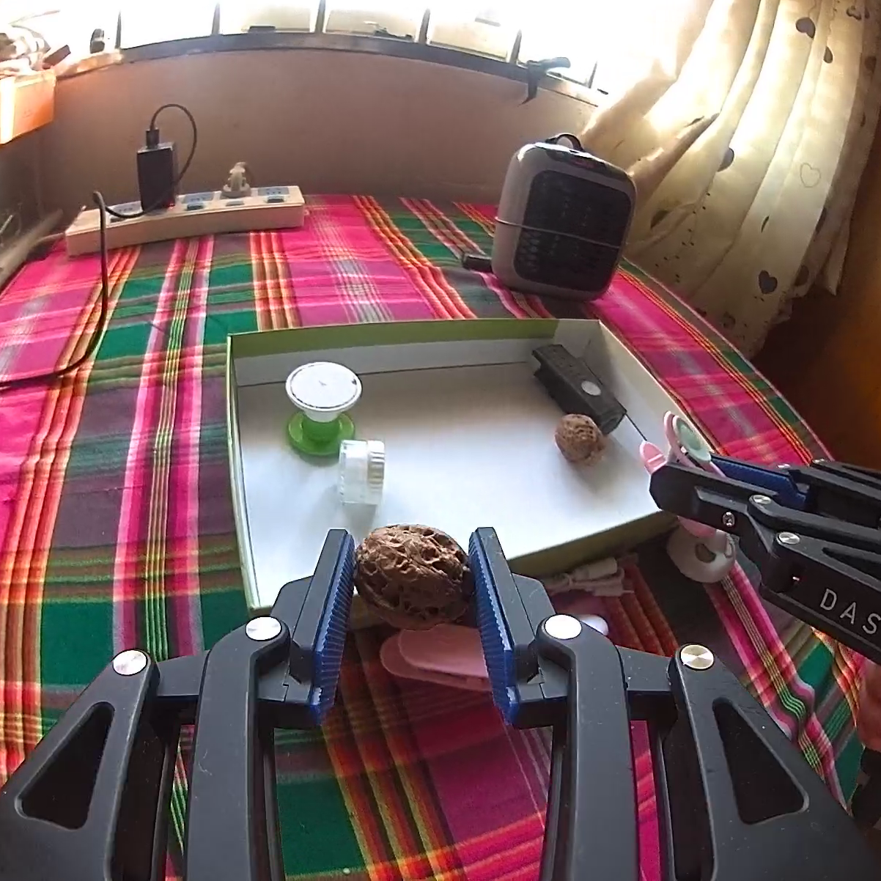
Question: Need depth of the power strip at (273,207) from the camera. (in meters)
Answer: about 0.390 m

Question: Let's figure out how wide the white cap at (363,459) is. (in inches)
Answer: about 0.7 in

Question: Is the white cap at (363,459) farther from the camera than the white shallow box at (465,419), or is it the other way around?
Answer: the white shallow box

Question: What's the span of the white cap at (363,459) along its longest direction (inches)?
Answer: about 1.0 in

